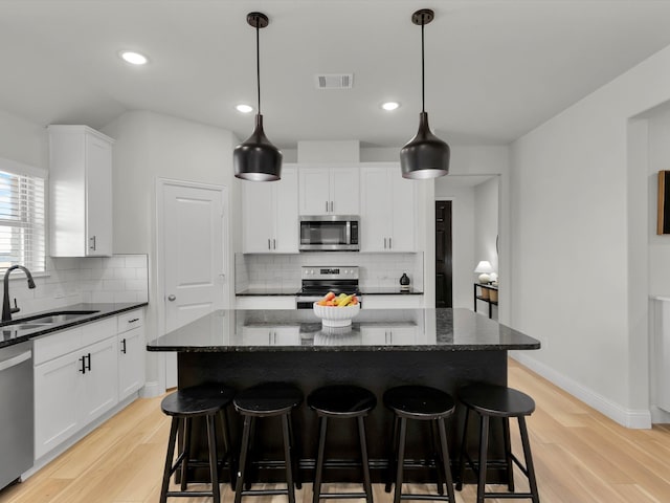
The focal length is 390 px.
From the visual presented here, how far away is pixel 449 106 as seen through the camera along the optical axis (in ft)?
12.0

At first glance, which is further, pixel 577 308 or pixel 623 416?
pixel 577 308

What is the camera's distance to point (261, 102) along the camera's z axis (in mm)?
3516

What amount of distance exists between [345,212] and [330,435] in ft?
9.37

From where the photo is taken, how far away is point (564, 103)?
360cm

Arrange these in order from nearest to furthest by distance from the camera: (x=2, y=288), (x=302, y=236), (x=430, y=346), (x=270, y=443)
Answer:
(x=430, y=346) → (x=270, y=443) → (x=2, y=288) → (x=302, y=236)

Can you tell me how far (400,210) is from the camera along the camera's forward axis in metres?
4.66

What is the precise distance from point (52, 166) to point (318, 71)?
7.89 feet

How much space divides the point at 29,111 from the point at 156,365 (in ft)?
7.86

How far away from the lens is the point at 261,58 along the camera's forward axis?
2760 millimetres

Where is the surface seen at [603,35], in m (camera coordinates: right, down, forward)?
(1.70, -1.37, 2.47)

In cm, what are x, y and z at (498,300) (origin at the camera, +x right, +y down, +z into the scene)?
(213, 63, 509)

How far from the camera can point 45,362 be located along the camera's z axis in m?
2.48

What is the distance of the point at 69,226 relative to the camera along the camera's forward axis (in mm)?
3350

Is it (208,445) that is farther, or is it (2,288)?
(2,288)

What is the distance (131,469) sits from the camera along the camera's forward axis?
2.48 meters

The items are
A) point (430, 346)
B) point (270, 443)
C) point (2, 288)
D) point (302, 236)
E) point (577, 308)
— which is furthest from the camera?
point (302, 236)

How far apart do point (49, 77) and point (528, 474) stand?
13.2 feet

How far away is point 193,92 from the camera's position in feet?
10.9

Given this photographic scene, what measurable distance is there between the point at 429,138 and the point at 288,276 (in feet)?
10.6

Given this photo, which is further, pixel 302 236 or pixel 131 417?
pixel 302 236

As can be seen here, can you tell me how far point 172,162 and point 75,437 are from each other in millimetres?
2477

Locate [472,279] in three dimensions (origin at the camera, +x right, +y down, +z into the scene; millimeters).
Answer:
(2512, 506, 7125)
